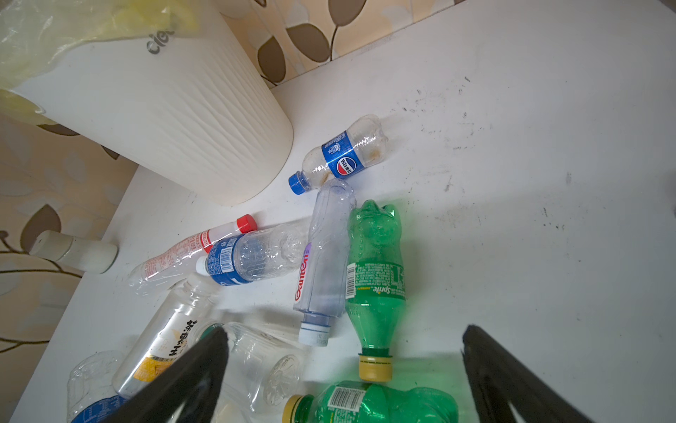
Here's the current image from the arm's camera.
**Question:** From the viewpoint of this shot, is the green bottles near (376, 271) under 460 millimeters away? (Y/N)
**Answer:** Y

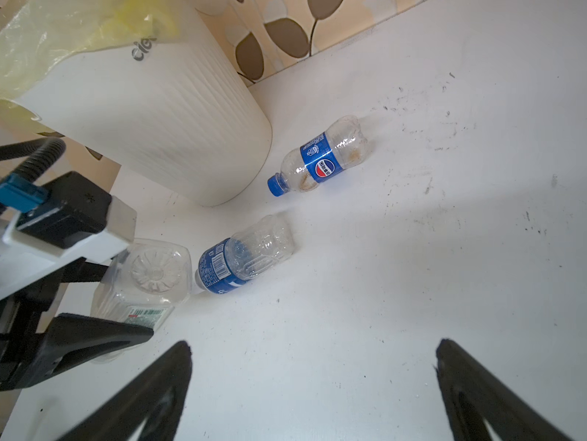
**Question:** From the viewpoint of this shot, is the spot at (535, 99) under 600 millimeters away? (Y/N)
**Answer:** Y

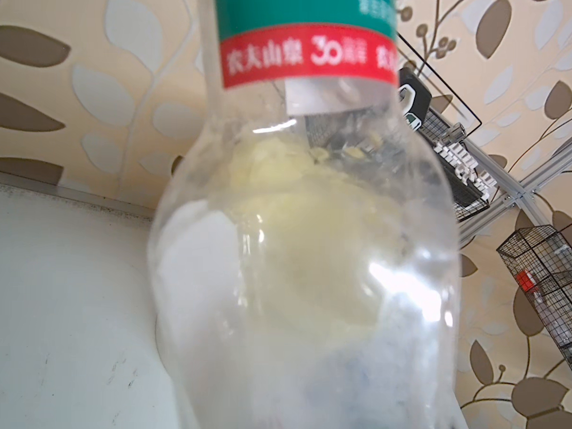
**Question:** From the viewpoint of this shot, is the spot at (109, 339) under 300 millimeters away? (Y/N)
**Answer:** N

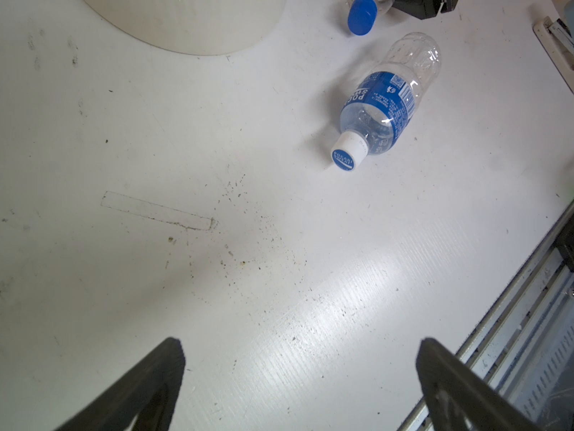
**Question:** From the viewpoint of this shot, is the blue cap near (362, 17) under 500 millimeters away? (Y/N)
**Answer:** Y

